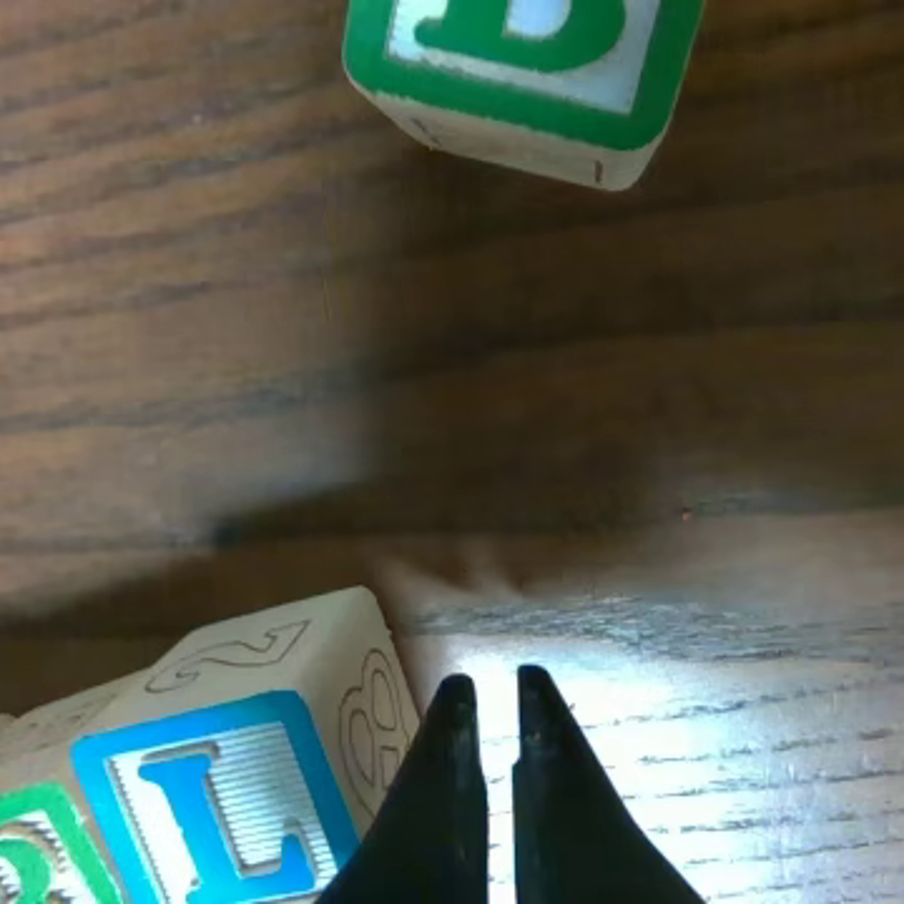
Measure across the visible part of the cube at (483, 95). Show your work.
Actual span ≈ 2.8 cm
Opposite edges: (367, 95), (676, 95)
Span in the image = 676 − 367 = 309 px
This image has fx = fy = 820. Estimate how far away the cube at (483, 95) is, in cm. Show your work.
Distance from the camera = focal length × actual span ÷ span in the image = 820 × 2.8 ÷ 309 = 7.4 cm
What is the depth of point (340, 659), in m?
0.097
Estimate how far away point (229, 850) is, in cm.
9.0
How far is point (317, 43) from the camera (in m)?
0.102
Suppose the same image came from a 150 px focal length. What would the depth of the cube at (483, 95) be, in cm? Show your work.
Distance from the camera = focal length × actual span ÷ span in the image = 150 × 2.8 ÷ 309 = 1.4 cm
